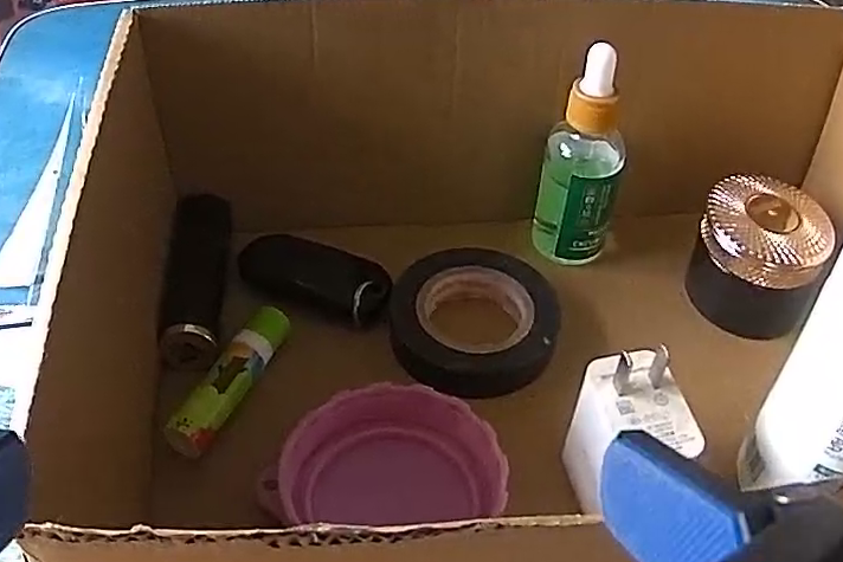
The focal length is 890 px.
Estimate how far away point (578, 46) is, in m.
0.349
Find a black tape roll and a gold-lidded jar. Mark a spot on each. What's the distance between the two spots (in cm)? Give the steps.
Black tape roll: pixel (430, 282), depth ≈ 36.0 cm
Gold-lidded jar: pixel (766, 239), depth ≈ 32.8 cm
Gap across the image ≈ 13.8 cm
Depth gap = 36.0 − 32.8 = 3.2 cm
Total distance = √(gap across the image² + depth gap²) = √(13.8² + 3.2²) = 14.2 cm
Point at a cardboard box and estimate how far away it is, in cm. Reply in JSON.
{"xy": [384, 127], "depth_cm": 37.4}
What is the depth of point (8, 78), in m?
0.524
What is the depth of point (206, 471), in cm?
31.1
